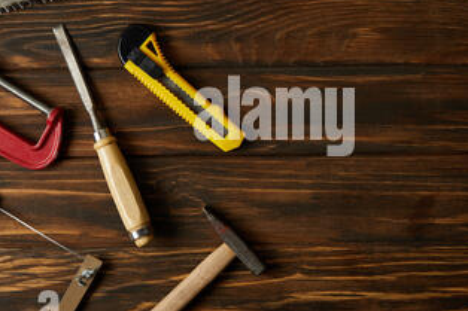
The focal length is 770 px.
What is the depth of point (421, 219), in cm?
84.5
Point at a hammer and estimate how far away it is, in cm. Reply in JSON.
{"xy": [195, 281], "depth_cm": 83.6}
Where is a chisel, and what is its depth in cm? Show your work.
Pixel: (109, 155)
Endpoints: (58, 26), (145, 244)
Span in the image = sqrt((145 - 58)^2 + (244 - 26)^2) = 235 px
Actual span: about 25.2 cm
Distance = focal length * actual span / span in the image = 770 * 25.2 / 235 = 82.6 cm
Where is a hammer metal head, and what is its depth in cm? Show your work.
Pixel: (234, 243)
Endpoints: (204, 207), (261, 271)
Span in the image = sqrt((261 - 204)^2 + (271 - 207)^2) = 86 px
Actual span: about 9.3 cm
Distance = focal length * actual span / span in the image = 770 * 9.3 / 86 = 83.3 cm
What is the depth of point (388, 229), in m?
0.847
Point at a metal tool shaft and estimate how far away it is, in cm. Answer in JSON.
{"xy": [8, 87], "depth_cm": 83.4}
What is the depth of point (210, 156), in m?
0.851
